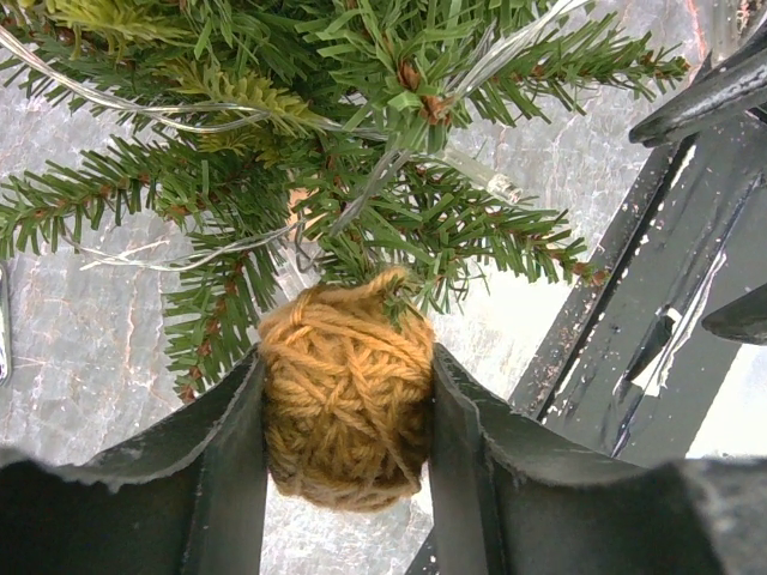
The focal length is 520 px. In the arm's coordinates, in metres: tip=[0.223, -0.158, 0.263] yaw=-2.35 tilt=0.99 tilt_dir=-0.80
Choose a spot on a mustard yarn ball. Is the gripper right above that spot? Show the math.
Mustard yarn ball: at (345, 401)
Going straight down, the gripper lands at: (351, 353)
Error right in the image ~ -0.001 m
Error up in the image ~ -0.010 m
Image right, in the arm's axes = (cos(yaw), sin(yaw)) = (cos(-2.35), sin(-2.35)) = (-0.703, -0.711)
Image up, in the arm's axes = (-sin(yaw), cos(yaw)) = (0.711, -0.703)
Move = error right * image right + error up * image up = -0.001 * (-0.703, -0.711) + (-0.010) * (0.711, -0.703) = (-0.006, 0.008) m
Goal = tip + move = (0.223, -0.158) + (-0.006, 0.008) = (0.217, -0.150) m
Distance to move = sqrt((-0.006)**2 + 0.008**2) = 0.010 m
Lined up (within 0.02 m)? 0.010 < 0.02, so yes
